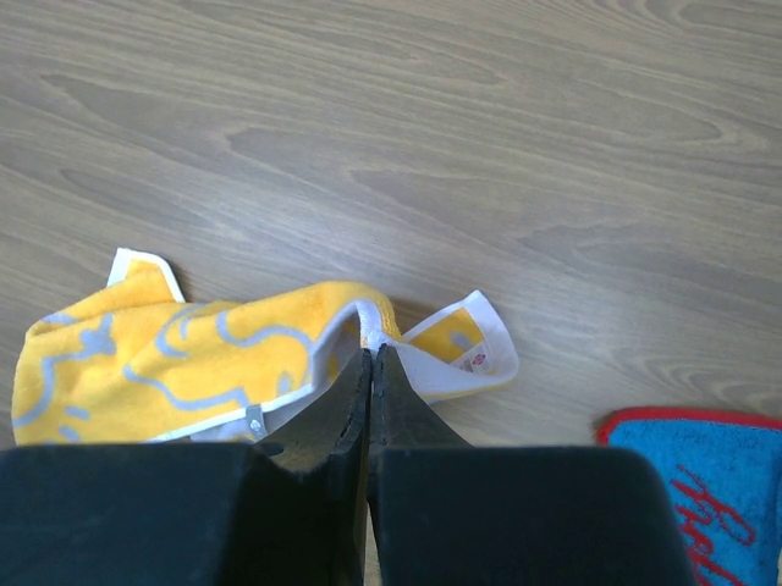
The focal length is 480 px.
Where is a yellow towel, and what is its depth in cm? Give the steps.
Pixel: (135, 363)
Edge pixels: (23, 347), (509, 337)
Span in pixels = sqrt((509 - 23)^2 + (347 - 337)^2) = 486 px
Physical span: about 35.9 cm
Depth = focal length * physical span / span in pixels = 480 * 35.9 / 486 = 35.5 cm
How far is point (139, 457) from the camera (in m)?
0.03
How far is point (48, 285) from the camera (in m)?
0.41
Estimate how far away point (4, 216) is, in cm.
41.7
